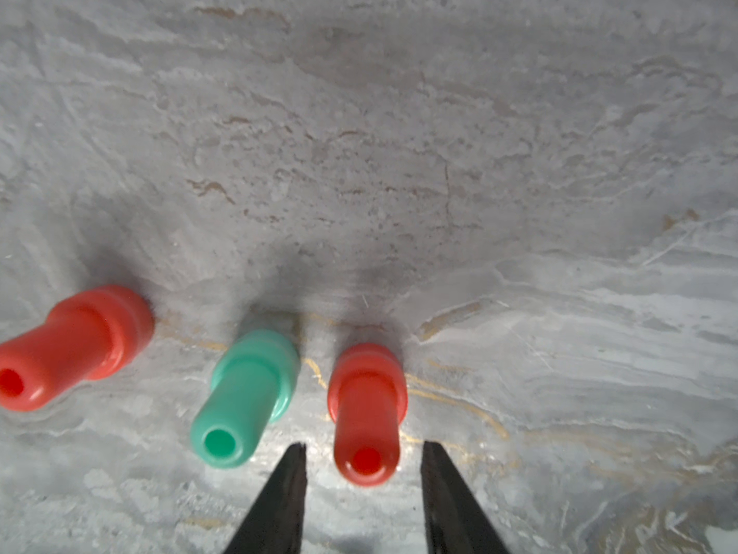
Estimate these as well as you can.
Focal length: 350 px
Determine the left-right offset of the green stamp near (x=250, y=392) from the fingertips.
3.3cm to the left
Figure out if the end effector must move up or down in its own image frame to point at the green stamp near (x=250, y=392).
up
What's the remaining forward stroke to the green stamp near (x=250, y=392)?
~0.9cm
